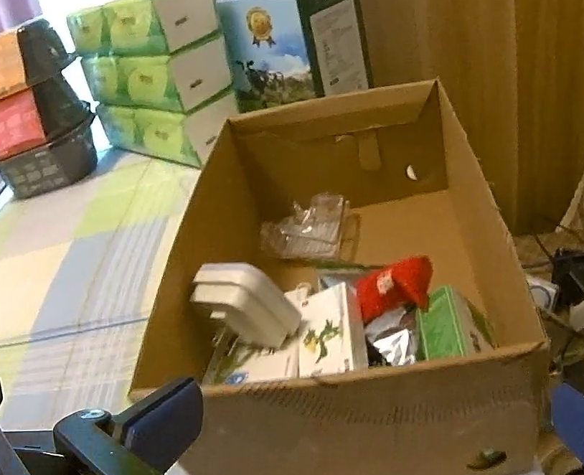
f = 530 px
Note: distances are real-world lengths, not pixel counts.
What is the Euclidean distance between the point at column 394, row 435 and the point at column 90, row 176? Reply in plain English. -> Approximately 69.3 centimetres.
Verify: the point at column 446, row 62 has smaller depth from the camera than the point at column 156, row 249. (Y/N) -> N
From this vantage point, how far off is the point at column 90, row 176? Reply in plain English. -> Looks like 81.6 centimetres.
Give me the direct distance from the point at column 446, row 62 to the point at column 100, row 48. Reply in plain English. -> approx 55.1 centimetres
is the point at column 394, row 435 further away than 70 centimetres from cam
(Y/N) -> N
